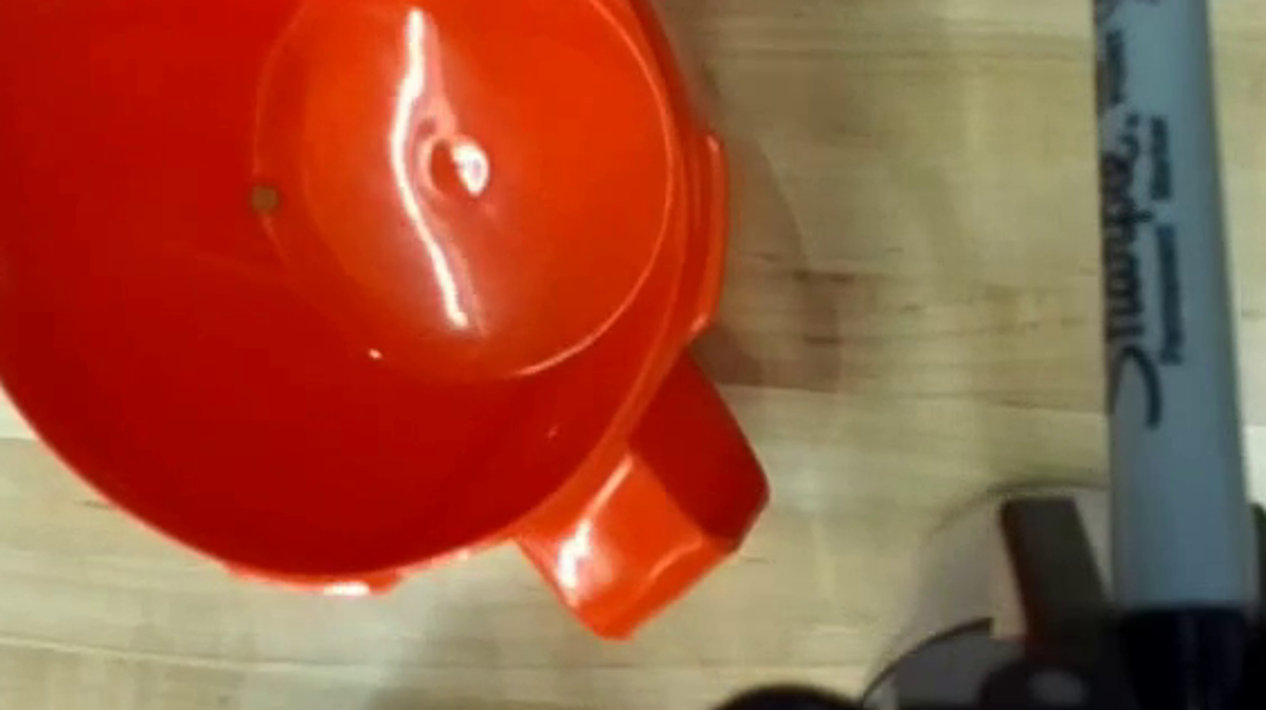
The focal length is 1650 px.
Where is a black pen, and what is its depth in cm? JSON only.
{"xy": [1174, 171], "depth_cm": 16.7}
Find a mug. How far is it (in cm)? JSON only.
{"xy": [102, 192], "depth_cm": 32.2}
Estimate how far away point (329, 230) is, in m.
0.36
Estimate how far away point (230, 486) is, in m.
0.31
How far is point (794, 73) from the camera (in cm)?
34.2
